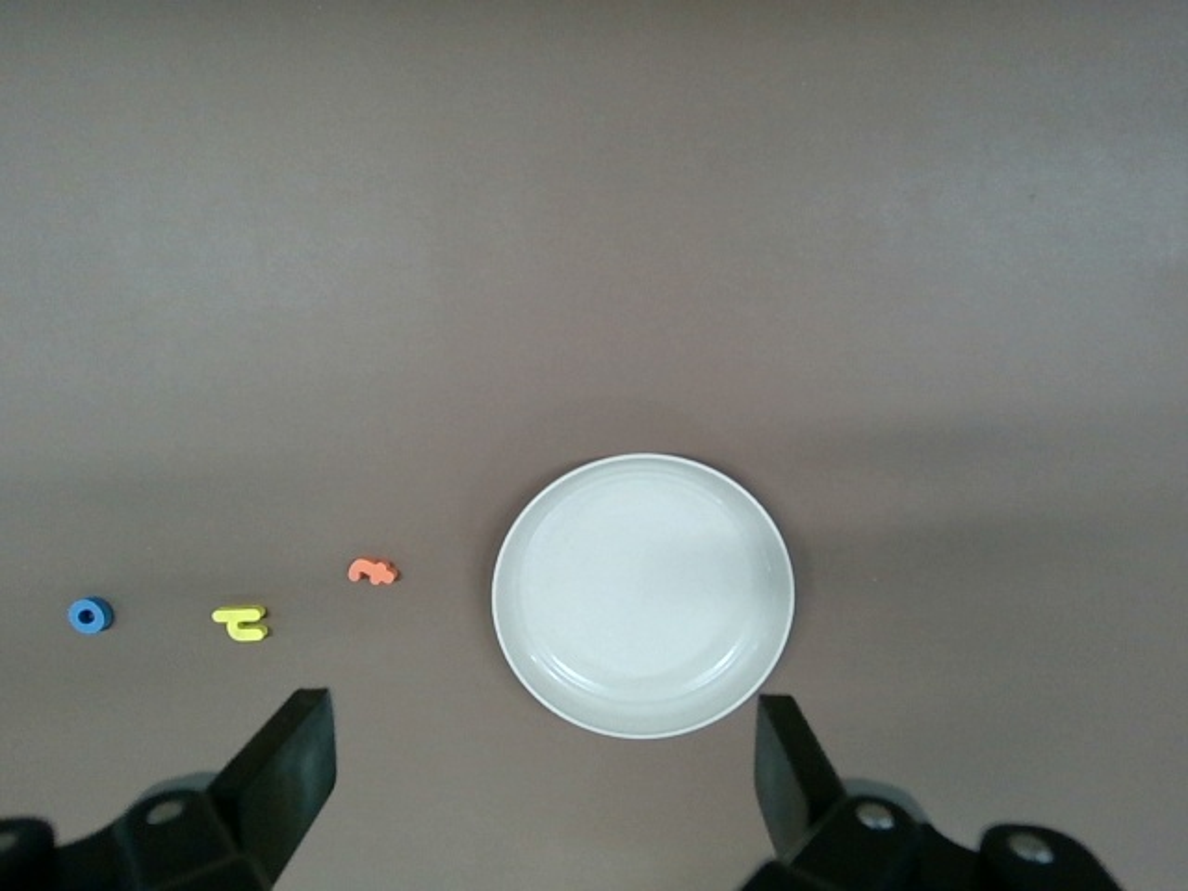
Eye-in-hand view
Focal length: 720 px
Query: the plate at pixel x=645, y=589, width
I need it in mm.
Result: My estimate is 199 mm.
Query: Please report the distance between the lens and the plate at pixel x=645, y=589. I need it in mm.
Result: Approximately 491 mm.
